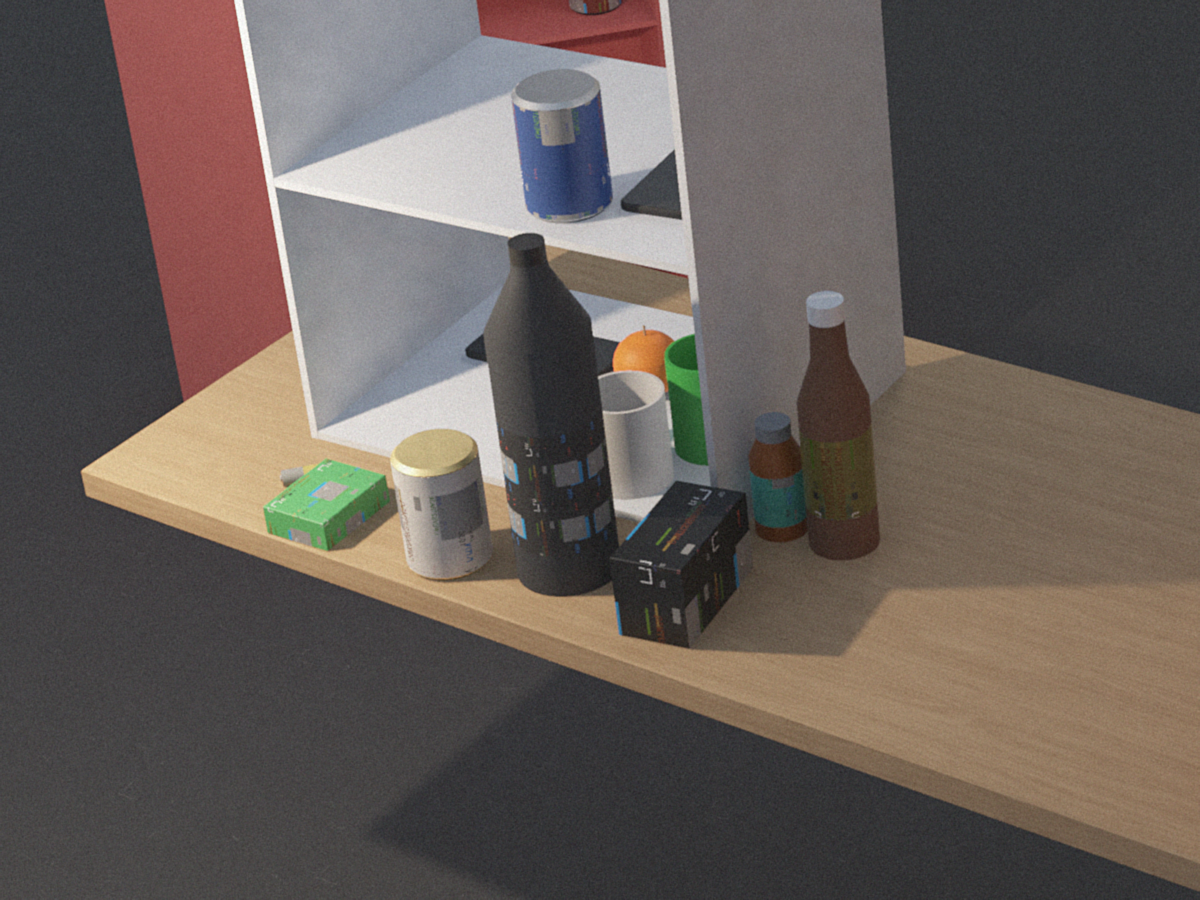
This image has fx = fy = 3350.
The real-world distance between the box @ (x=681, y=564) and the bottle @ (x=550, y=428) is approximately 0.15 meters.
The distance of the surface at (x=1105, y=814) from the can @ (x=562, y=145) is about 0.71 meters.
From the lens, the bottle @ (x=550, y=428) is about 2.70 meters away.
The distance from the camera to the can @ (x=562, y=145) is 2.74 meters.
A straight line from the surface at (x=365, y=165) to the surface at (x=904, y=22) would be 2.39 meters long.
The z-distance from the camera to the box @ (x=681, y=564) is 2.67 meters.
